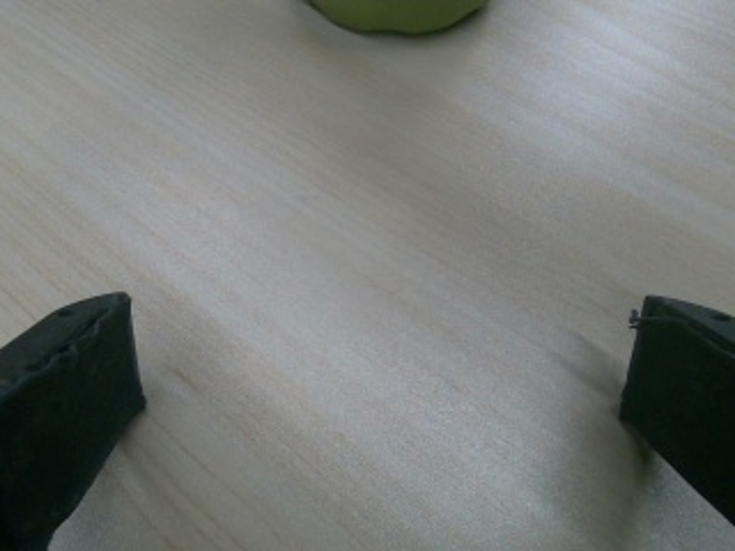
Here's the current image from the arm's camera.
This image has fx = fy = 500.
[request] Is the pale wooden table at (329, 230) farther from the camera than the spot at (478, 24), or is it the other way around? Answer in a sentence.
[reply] My answer is the spot at (478, 24).
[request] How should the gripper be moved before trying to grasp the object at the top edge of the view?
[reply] Forward, with jaws kept open
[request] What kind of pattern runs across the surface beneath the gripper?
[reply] Streaky wood grain
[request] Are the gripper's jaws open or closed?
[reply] Open
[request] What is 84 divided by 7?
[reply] 84 divided by 7 is 12.
